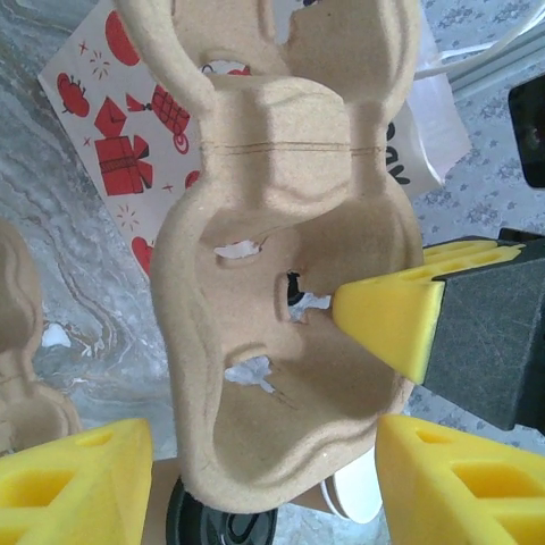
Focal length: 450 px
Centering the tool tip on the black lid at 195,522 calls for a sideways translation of 0.038 m to the left.
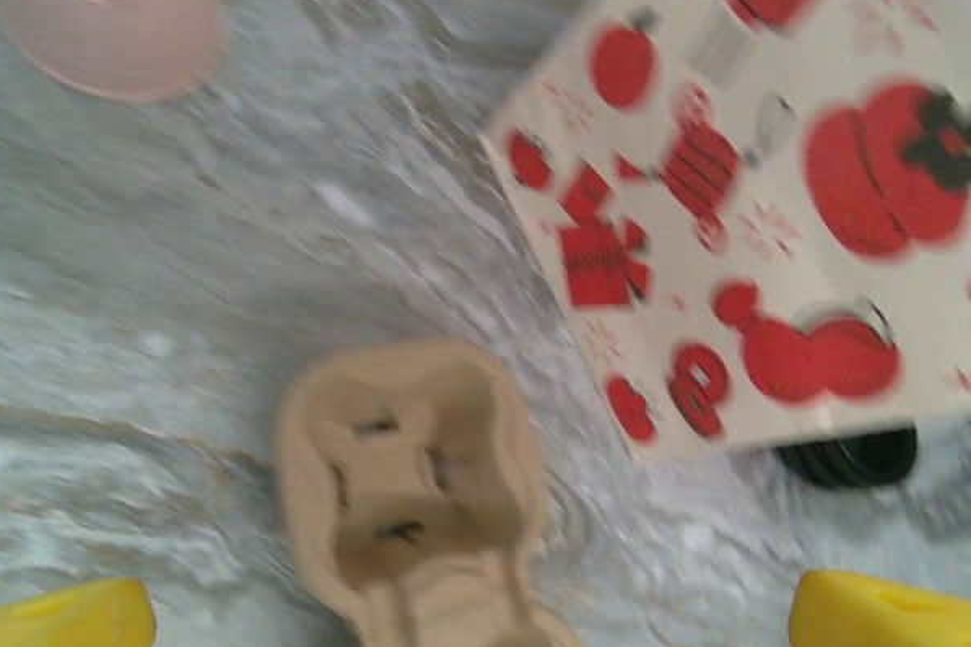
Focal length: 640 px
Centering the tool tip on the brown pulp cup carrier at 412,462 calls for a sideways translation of 0.024 m to the left.
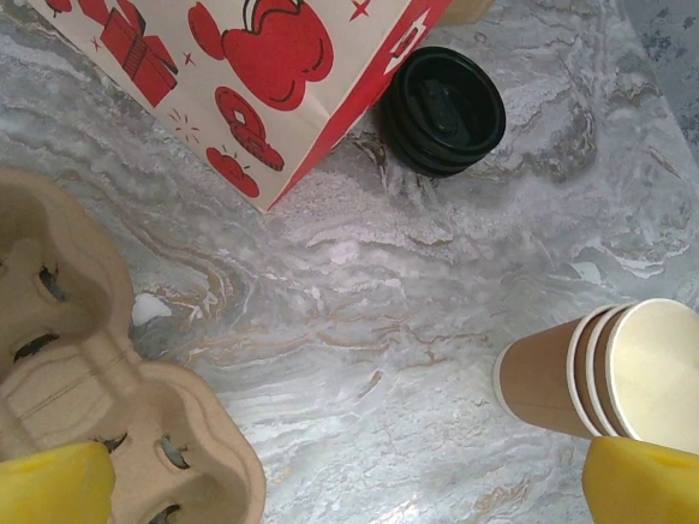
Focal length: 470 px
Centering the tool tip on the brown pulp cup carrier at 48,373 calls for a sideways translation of 0.127 m to the left.
